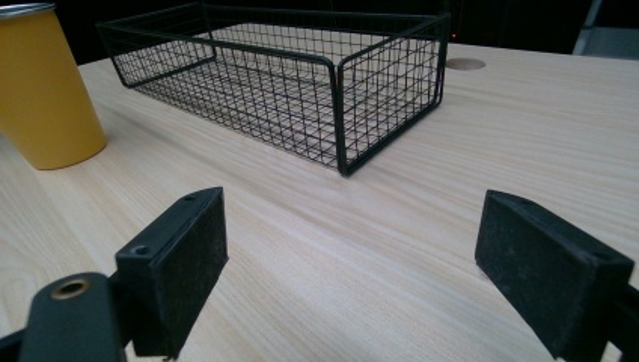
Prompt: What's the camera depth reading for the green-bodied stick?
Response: I can't answer that: there isn't a green-bodied stick in the photo.

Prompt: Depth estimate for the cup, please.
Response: 24.1 cm

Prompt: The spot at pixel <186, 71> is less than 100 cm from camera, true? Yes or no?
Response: Yes

